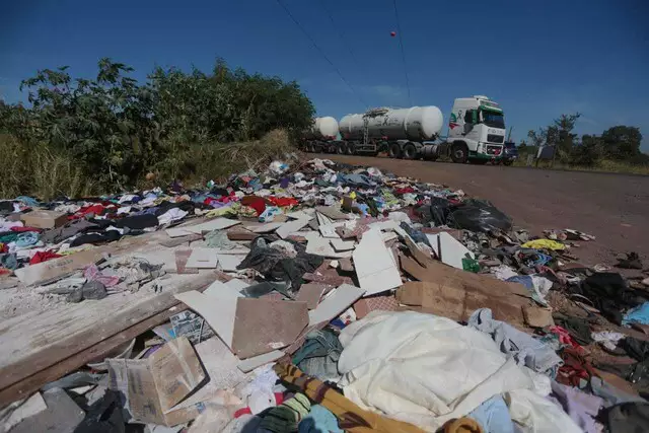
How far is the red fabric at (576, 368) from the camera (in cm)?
232.8
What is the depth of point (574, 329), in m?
2.881
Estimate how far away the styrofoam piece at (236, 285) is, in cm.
318.8
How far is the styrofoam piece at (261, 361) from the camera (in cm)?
235.5
